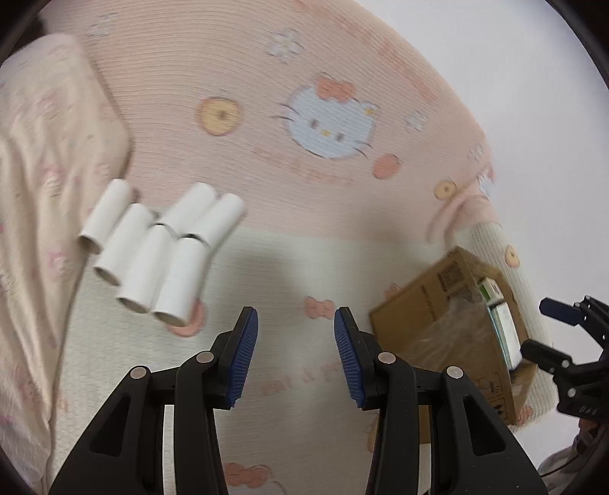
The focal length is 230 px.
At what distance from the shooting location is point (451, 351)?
0.24 metres

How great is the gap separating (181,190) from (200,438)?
380 millimetres

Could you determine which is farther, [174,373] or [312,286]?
[312,286]

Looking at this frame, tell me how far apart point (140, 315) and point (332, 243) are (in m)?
0.36

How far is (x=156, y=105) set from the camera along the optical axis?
25.4 cm

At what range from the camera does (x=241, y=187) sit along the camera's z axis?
0.39 m

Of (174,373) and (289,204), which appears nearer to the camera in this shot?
(174,373)

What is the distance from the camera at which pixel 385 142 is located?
1.425 feet

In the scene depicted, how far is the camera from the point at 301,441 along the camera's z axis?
22.5 cm

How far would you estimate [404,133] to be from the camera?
1.394 ft

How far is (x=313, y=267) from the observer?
1.332 ft

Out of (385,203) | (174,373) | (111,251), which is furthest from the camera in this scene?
(385,203)

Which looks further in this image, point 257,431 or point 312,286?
point 312,286

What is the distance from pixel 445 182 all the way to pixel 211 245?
0.59 m

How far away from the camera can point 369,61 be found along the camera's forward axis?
298 mm

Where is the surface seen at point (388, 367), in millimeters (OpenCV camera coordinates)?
(31, 40, 73)

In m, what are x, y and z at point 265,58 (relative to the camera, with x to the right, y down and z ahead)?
(-0.056, -0.297, 0.259)

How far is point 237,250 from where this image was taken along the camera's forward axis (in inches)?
13.77

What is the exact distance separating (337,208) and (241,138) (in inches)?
9.80

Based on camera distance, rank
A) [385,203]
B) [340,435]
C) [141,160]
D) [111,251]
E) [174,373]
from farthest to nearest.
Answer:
[385,203] → [141,160] → [340,435] → [111,251] → [174,373]

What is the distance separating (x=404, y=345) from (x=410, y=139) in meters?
0.42

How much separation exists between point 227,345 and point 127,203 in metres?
0.29

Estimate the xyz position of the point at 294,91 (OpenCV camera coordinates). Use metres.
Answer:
(-0.012, -0.267, 0.318)
